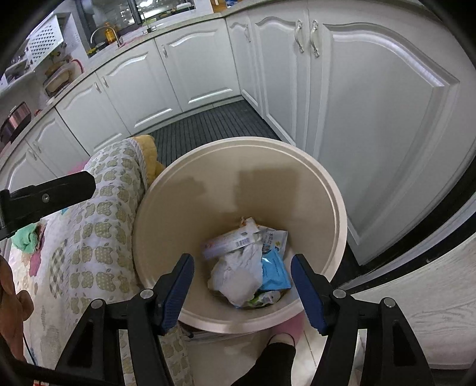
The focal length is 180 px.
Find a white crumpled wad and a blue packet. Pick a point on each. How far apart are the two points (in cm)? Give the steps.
White crumpled wad: pixel (238, 274), depth ≈ 33.4 cm
Blue packet: pixel (275, 272), depth ≈ 33.7 cm
Offset in the image plane ≈ 7.1 cm
Depth offset = 33.7 − 33.4 = 0.3 cm
Distance = √(offset in the image plane² + depth offset²) = √(7.1² + 0.3²) = 7.1 cm
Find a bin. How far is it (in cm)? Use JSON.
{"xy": [339, 207], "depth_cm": 18.3}
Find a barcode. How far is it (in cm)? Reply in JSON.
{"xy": [243, 243], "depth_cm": 36.5}
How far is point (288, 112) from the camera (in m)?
0.637
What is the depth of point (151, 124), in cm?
119.1
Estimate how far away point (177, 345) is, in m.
0.169
